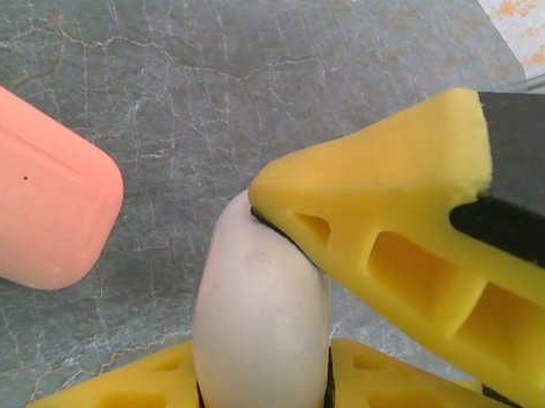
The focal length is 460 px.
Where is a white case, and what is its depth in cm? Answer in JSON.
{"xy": [262, 300], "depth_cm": 6.4}
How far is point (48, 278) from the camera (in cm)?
12.1
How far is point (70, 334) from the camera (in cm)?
13.8
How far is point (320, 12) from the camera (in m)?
0.28
